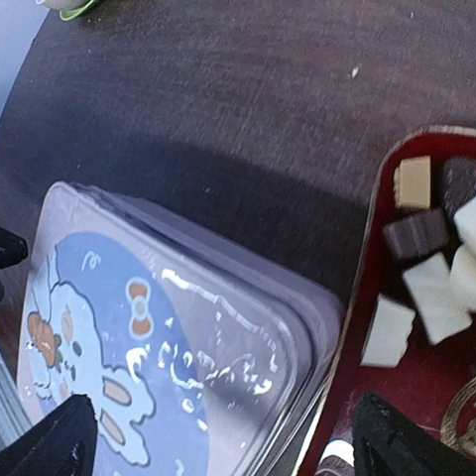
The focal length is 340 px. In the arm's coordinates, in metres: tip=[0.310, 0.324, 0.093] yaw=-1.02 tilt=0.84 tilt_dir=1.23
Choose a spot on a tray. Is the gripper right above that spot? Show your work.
Tray: pixel (435, 386)
Spot straight below the gripper: (243, 405)
Gap right in the picture ≈ 0.062 m
Gap up in the picture ≈ -0.009 m, ignoring height (the point only appears above the landing spot because of the viewpoint)
Picture right, in the arm's axes = (cos(yaw), sin(yaw)) = (cos(-1.02), sin(-1.02)) = (0.523, -0.852)
Picture up, in the arm's axes = (-sin(yaw), cos(yaw)) = (0.852, 0.523)
Move = gap right · picture right + gap up · picture up = 0.062 · (0.523, -0.852) + (-0.009) · (0.852, 0.523) = (0.025, -0.058) m
New position = tip + move = (0.310, 0.324) + (0.025, -0.058) = (0.335, 0.266) m
Length of the move = √(0.025² + (-0.058)²) = 0.063 m
Lined up (within 0.02 m)? 0.063 ≥ 0.02, so no
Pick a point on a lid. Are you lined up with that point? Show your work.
Lid: pixel (190, 361)
Spot straight below the gripper: (243, 405)
Gap right in the picture ≈ -0.021 m
Gap up in the picture ≈ 0.014 m
Picture right, in the arm's axes = (cos(yaw), sin(yaw)) = (cos(-1.02), sin(-1.02)) = (0.523, -0.852)
Picture up, in the arm's axes = (-sin(yaw), cos(yaw)) = (0.852, 0.523)
Move = gap right · picture right + gap up · picture up = -0.021 · (0.523, -0.852) + 0.014 · (0.852, 0.523) = (0.001, 0.025) m
New position = tip + move = (0.310, 0.324) + (0.001, 0.025) = (0.311, 0.349) m
Length of the move = √(0.001² + 0.025²) = 0.025 m
Lined up (within 0.02 m)? 0.025 ≥ 0.02, so no
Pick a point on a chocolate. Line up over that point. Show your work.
Chocolate: pixel (420, 233)
Spot straight below the gripper: (243, 405)
Gap right in the picture ≈ 0.058 m
Gap up in the picture ≈ 0.057 m
Picture right, in the arm's axes = (cos(yaw), sin(yaw)) = (cos(-1.02), sin(-1.02)) = (0.523, -0.852)
Picture up, in the arm's axes = (-sin(yaw), cos(yaw)) = (0.852, 0.523)
Move = gap right · picture right + gap up · picture up = 0.058 · (0.523, -0.852) + 0.057 · (0.852, 0.523) = (0.079, -0.020) m
New position = tip + move = (0.310, 0.324) + (0.079, -0.020) = (0.389, 0.304) m
Length of the move = √(0.079² + (-0.020)²) = 0.081 m
Lined up before moving (within 0.02 m)? 0.081 ≥ 0.02, so no
